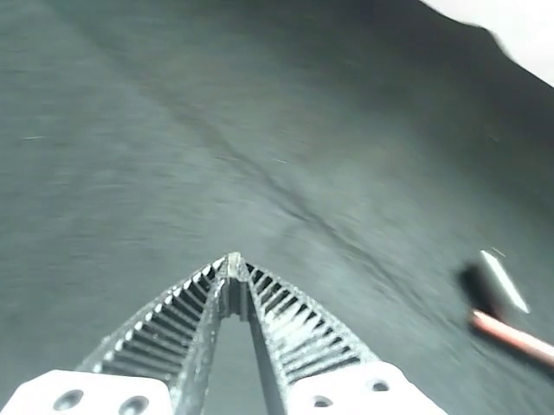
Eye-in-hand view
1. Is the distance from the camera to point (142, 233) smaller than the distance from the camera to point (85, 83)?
yes
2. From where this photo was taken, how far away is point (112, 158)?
20.4 cm
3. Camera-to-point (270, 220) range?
20.7 cm
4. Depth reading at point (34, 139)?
19.8 cm
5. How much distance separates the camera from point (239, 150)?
22.8 cm
